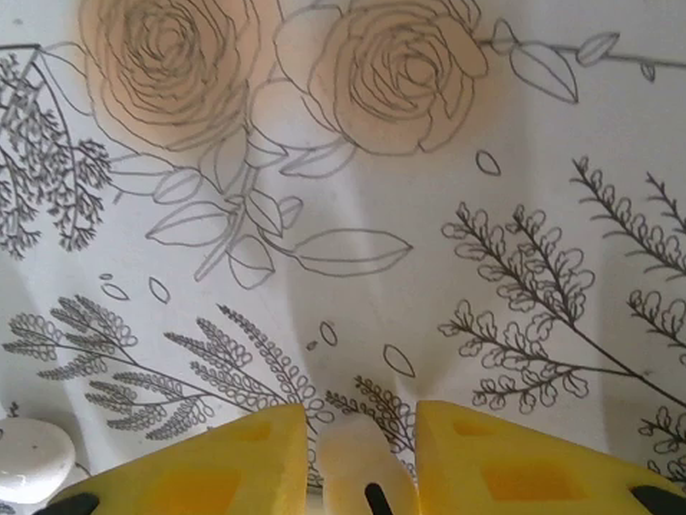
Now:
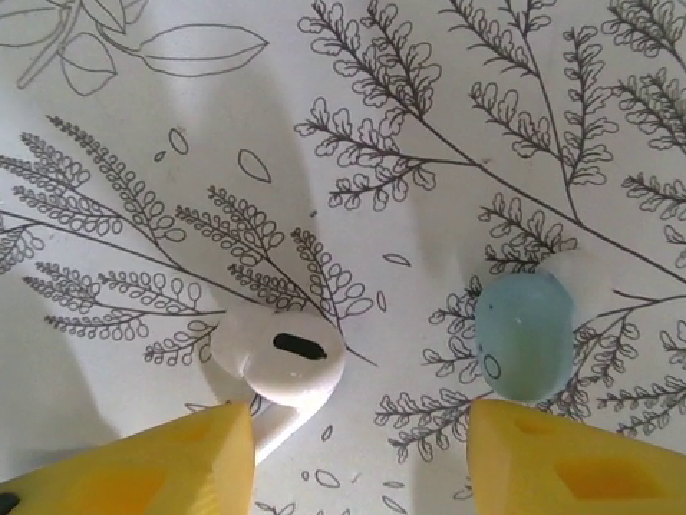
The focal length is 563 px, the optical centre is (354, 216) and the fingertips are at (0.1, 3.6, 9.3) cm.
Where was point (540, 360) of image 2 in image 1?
out of view
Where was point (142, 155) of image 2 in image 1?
[296, 344]
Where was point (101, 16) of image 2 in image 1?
[262, 221]
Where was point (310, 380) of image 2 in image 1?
out of view
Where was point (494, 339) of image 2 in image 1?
out of view
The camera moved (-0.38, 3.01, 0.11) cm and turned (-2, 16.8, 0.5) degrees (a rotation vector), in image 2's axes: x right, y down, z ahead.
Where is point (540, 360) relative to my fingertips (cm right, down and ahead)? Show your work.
Match in image 1: out of view, so can't triangulate
Estimated depth ≈ 8.7 cm
Right of the camera = (x − centre x) × depth / focal length = (540 − 354) × 8.7 / 563 = 2.9 cm
Down from the camera = (y − centre y) × depth / focal length = (360 − 216) × 8.7 / 563 = 2.2 cm
From the fingertips = (right, down, depth) − fingertips = (2.9, 2.2, 8.7) − (0.1, 3.6, 9.3) = (2.8, -1.4, -0.6) cm
Between the fingers? maybe
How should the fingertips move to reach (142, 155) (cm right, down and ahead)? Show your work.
Match in image 1: (296, 344)
Lens distortion: small
Corrected for the turn = (296, 344) rotated by (2, -16.8, -0.5) degrees = (121, 334)
Disparity in y = 334 − 155 = 179 px
Pixels from centre = 334 − 216 = 118 px
Depth = (focal length × move down − pixels from centre × move ahead) / disparity = (563 × 3.01 − 118 × 0.11) / 179 = (1694.63 − 12.98) / 179 = 1681.65 / 179 = 9.4 cm
Right of the camera = (x − centre x) × depth / focal length = (142 − 354) × 9.4 / 563 = -3.5 cm
Down from the camera = (y − centre y) × depth / focal length = (155 − 216) × 9.4 / 563 = -1.0 cm
From the fingertips = (right, down, depth) − fingertips = (-3.5, -1.0, 9.4) − (0.1, 3.6, 9.3) = (-3.6, -4.6, 0.1) cm
Between the fingers? no
